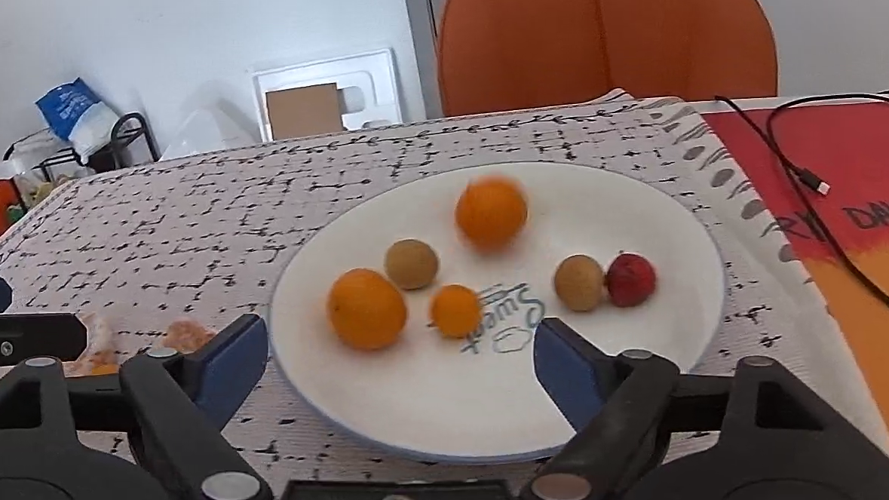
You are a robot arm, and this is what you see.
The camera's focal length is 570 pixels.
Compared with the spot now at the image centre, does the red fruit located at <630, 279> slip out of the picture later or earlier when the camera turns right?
later

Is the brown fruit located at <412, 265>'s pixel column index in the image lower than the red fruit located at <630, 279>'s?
yes

